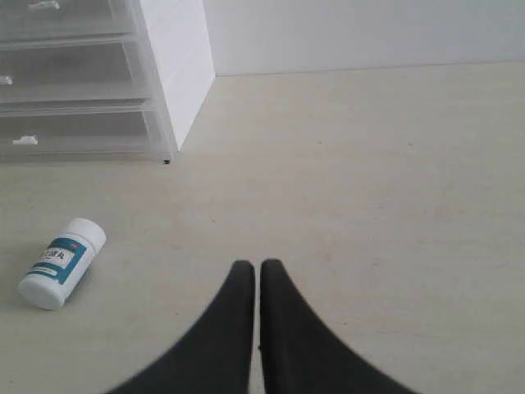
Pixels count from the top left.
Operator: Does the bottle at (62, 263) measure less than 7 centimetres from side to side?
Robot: Yes.
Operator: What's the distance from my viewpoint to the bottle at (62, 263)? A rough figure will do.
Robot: 33 centimetres.
